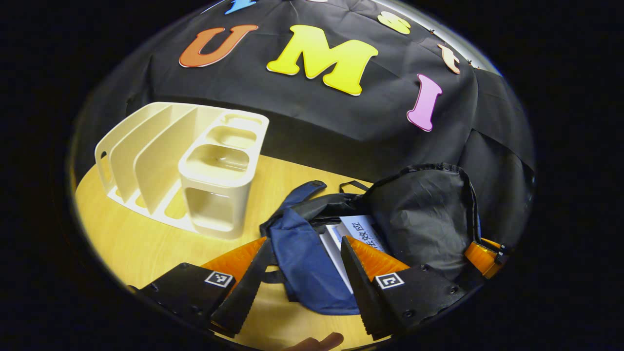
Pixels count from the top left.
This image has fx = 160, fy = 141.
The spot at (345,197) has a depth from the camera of 36.7 centimetres.
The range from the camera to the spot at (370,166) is 62.2 centimetres.
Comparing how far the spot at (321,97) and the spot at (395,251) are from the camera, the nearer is the spot at (395,251).
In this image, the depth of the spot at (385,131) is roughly 51.9 centimetres.
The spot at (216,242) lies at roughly 21.3 centimetres from the camera.
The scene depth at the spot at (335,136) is 53.0 centimetres.
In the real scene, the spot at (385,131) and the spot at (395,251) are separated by 48.3 centimetres, point to point.
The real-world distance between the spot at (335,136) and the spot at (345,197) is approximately 27.7 centimetres.
